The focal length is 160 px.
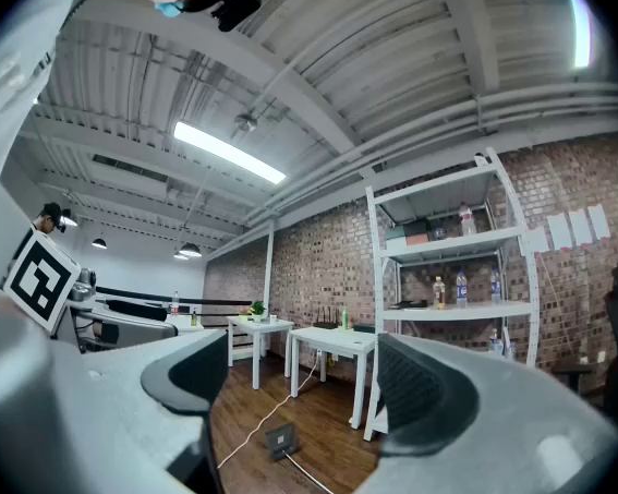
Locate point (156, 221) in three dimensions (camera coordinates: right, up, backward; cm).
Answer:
(-451.4, 76.7, -378.5)

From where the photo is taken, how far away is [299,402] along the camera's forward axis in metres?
1.24

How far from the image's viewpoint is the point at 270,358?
2329 millimetres

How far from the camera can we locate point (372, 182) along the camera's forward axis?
1.91m

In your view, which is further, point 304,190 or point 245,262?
point 245,262

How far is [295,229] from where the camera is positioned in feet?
8.89

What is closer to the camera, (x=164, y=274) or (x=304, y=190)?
(x=304, y=190)

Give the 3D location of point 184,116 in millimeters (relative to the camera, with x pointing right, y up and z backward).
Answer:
(-1378, 1490, -1289)

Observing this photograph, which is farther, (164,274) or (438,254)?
(164,274)

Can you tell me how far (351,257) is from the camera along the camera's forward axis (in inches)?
75.27

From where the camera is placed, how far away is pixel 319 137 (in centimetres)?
179.7

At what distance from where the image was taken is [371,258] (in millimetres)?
1743

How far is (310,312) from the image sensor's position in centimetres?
213.6

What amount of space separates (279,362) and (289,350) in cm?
62.2

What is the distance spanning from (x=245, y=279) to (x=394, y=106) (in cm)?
388.6

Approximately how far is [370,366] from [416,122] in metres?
2.37

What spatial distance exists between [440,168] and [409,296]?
4.381 feet

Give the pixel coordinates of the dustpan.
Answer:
[281, 441]
